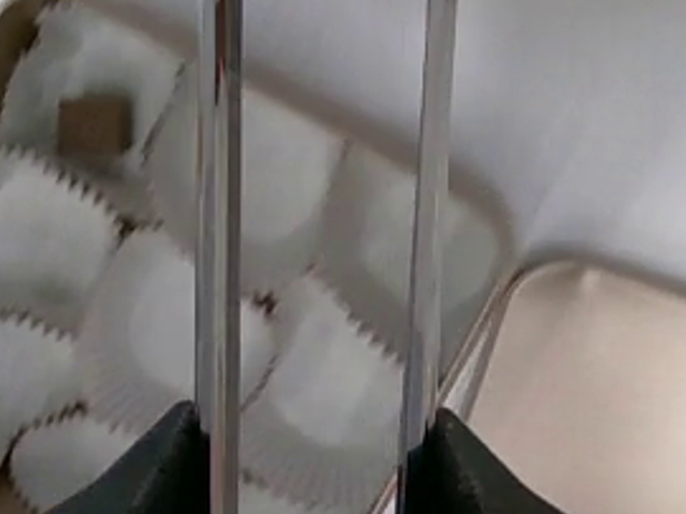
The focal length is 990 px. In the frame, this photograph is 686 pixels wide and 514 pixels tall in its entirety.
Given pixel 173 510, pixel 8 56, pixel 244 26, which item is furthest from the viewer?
pixel 244 26

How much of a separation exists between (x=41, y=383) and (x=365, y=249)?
13.0 centimetres

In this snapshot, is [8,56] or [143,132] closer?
[8,56]

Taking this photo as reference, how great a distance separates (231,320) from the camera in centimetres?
34.6

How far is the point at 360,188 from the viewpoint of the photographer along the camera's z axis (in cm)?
34.0

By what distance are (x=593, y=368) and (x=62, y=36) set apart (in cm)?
22.1

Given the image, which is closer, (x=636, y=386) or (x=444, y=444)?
(x=444, y=444)

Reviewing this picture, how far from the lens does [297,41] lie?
1.162 ft

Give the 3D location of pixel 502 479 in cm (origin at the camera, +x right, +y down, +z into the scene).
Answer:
(1.8, 2.5, 11.2)

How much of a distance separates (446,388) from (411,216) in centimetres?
6.1

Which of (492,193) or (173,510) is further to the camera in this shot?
(492,193)

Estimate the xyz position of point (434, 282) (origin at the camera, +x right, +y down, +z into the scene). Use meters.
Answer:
(0.031, 0.009, 0.344)

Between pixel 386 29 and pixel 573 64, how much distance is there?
0.065 metres

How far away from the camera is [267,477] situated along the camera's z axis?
1.168 feet

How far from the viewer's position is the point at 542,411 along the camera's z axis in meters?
0.354

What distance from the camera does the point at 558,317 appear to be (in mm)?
348

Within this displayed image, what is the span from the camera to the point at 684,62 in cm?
33.1

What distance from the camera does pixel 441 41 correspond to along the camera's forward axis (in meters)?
0.340

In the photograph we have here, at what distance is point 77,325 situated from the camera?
358 mm

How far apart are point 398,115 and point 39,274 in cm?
15.0

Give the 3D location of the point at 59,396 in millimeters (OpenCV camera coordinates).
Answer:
(-104, 51, 361)

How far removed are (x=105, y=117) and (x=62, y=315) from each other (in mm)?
74

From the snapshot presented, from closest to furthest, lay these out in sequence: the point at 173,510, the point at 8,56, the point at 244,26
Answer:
the point at 173,510
the point at 8,56
the point at 244,26
